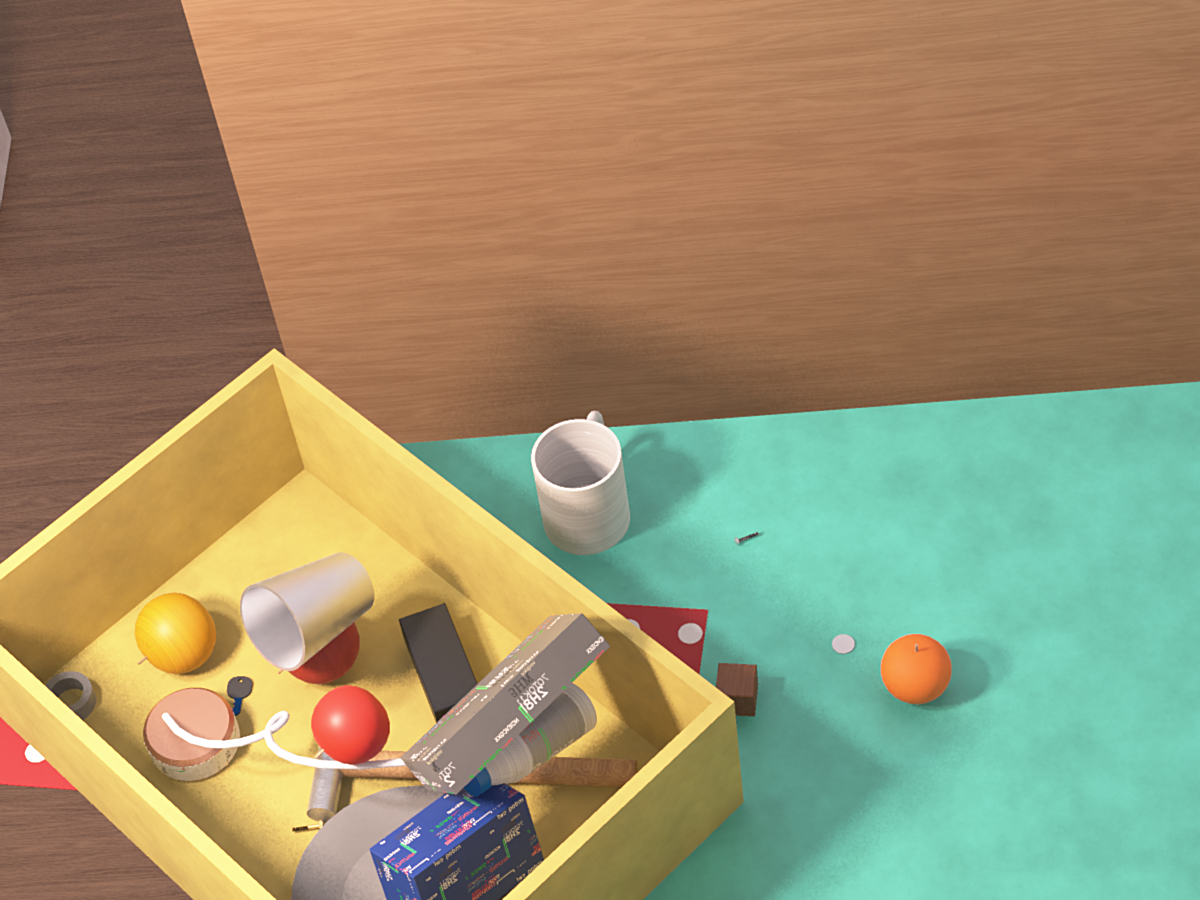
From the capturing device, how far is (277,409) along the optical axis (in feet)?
8.287

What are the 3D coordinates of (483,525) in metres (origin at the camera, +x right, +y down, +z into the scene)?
(-0.105, 0.068, 2.342)

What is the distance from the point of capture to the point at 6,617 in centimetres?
239.1

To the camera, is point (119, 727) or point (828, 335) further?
point (828, 335)

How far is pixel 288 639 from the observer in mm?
2377

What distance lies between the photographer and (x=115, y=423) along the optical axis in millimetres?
3529

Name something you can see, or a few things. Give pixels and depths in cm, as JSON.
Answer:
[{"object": "coin", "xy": [843, 644], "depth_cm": 243.0}, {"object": "box", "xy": [504, 702], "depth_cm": 218.4}]

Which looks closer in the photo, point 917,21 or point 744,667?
point 744,667

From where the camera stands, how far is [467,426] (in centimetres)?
315.5

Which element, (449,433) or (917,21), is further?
(449,433)

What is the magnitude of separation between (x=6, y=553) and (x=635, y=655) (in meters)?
1.402

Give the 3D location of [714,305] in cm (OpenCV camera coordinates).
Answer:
(13.1, -16.6, 298.9)

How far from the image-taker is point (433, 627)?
2437 mm

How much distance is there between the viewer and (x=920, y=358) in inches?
121.04

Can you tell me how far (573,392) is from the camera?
10.197 feet

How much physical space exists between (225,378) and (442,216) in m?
0.795

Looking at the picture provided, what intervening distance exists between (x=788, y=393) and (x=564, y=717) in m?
0.929

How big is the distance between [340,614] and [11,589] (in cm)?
30.5
